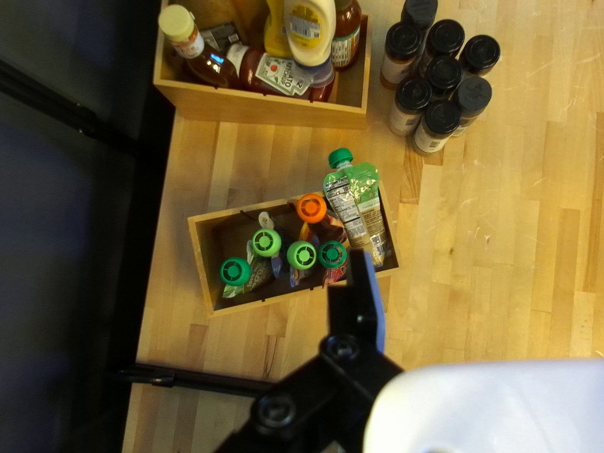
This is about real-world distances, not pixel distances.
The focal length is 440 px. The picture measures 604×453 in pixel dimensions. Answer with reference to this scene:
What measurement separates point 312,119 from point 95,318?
550mm

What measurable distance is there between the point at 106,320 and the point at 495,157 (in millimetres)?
755

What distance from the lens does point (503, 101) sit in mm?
646

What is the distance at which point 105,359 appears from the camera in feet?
2.868

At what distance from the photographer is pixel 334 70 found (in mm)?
644

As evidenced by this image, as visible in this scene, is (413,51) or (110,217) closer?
(413,51)

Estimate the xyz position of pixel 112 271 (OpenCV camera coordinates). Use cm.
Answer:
(-37.0, 8.8, 86.8)

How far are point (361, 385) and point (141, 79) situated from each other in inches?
36.47

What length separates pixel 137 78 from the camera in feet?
2.883

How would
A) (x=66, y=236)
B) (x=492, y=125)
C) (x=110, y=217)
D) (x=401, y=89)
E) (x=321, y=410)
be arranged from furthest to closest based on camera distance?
1. (x=110, y=217)
2. (x=66, y=236)
3. (x=492, y=125)
4. (x=401, y=89)
5. (x=321, y=410)

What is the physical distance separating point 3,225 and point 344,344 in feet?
2.125

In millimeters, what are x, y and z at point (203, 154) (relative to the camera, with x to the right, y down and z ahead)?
(-149, -109, 674)

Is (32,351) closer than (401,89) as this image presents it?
No

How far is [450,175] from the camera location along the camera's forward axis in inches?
25.19

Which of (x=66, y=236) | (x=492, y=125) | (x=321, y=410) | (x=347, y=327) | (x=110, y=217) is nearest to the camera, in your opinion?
(x=321, y=410)

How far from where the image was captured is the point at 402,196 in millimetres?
642

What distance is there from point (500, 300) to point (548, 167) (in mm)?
205

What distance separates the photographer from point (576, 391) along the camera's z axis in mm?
73

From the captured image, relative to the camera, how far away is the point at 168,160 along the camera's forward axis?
677 millimetres

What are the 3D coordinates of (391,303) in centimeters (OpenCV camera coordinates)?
(12.8, 11.0, 62.3)

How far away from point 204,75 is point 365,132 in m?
0.243

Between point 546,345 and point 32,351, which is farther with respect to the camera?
point 32,351

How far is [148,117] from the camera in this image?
36.57 inches
